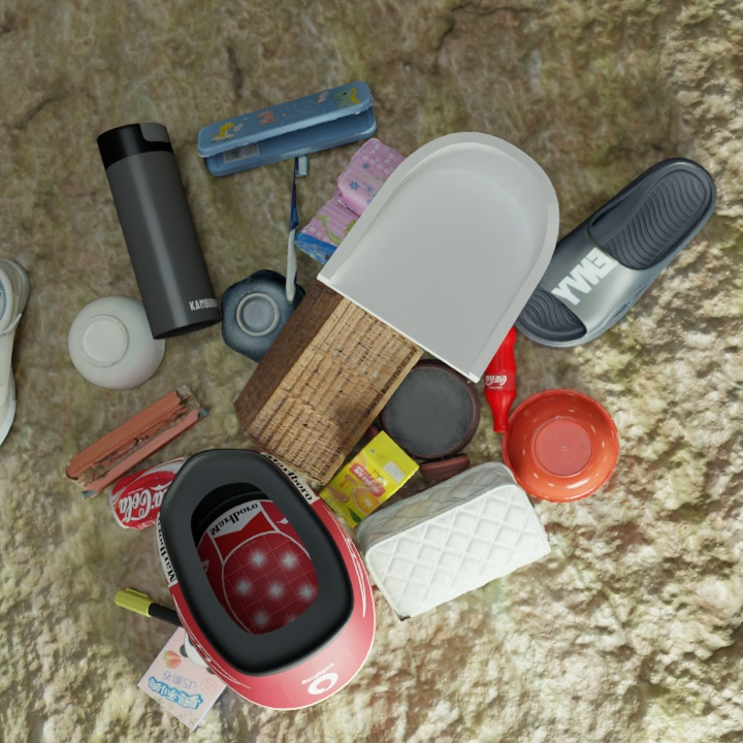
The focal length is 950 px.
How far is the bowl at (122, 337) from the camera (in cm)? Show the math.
Edges: (68, 343), (165, 343)
Actual span ≈ 11.4 cm
Span in pixels = 165 − 68 = 97 px
Distance = focal length × actual span ÷ span in pixels = 950 × 11.4 ÷ 97 = 111.6 cm
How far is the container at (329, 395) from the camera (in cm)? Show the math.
Edges: (370, 314), (276, 457)
Actual span ≈ 18.8 cm
Span in pixels = √((370 − 276)² + (457 − 314)²) = 171 px
Distance = focal length × actual span ÷ span in pixels = 950 × 18.8 ÷ 171 = 104.4 cm
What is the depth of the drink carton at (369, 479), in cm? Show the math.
Edges: (401, 448), (336, 513)
Actual span ≈ 10.1 cm
Span in pixels = √((401 − 336)² + (513 − 448)²) = 92 px
Distance = focal length × actual span ÷ span in pixels = 950 × 10.1 ÷ 92 = 104.3 cm
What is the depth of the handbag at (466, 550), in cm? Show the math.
Edges: (370, 575), (530, 501)
Actual span ≈ 19.4 cm
Span in pixels = √((530 − 370)² + (575 − 501)²) = 176 px
Distance = focal length × actual span ÷ span in pixels = 950 × 19.4 ÷ 176 = 104.7 cm
